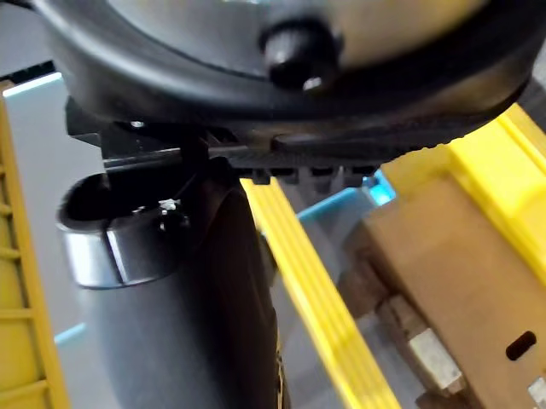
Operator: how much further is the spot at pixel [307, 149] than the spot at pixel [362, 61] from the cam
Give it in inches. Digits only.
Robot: 0.8
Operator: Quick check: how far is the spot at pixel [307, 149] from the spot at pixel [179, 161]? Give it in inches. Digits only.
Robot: 1.3
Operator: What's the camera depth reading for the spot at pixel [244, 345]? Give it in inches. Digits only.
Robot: 2.6
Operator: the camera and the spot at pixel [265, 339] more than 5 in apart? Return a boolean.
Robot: false
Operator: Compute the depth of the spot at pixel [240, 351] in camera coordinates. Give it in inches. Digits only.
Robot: 2.5
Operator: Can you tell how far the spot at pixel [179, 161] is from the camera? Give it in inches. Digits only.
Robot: 2.5
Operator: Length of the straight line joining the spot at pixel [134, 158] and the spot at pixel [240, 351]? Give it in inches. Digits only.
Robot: 2.1
